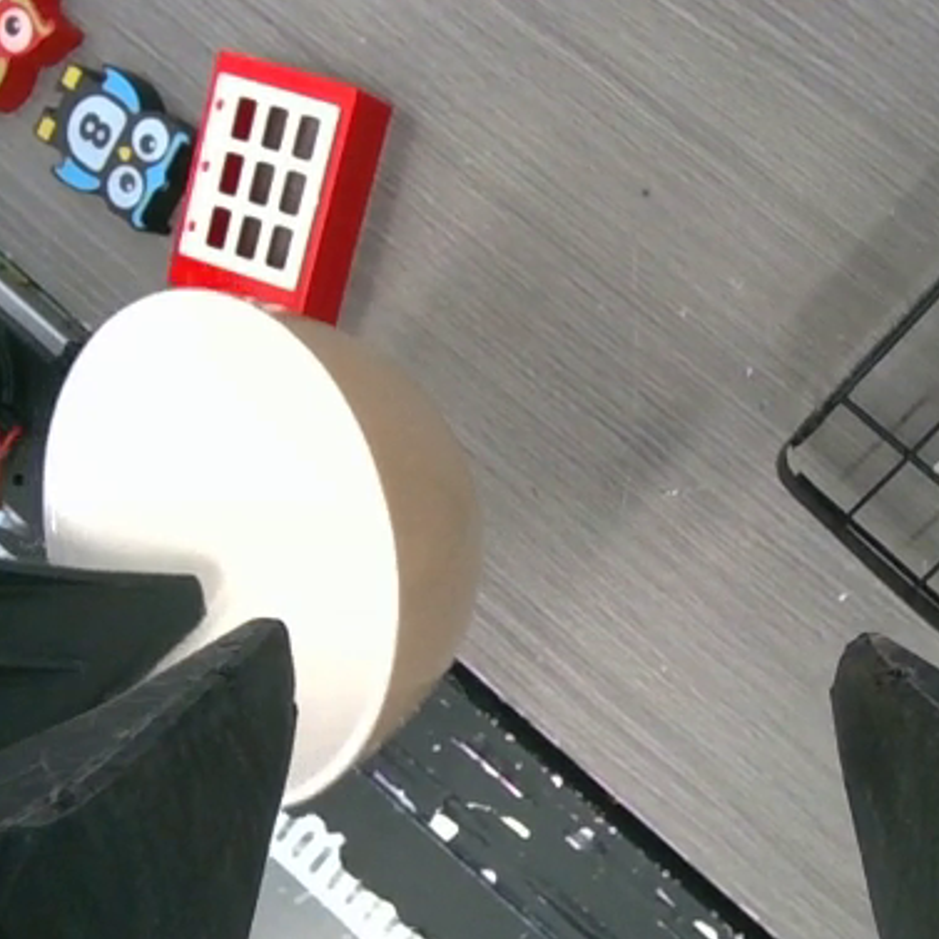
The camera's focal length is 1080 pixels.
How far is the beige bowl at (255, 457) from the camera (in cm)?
24.9
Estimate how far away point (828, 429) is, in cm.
41.5
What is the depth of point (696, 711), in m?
0.442
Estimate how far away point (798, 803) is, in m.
0.436
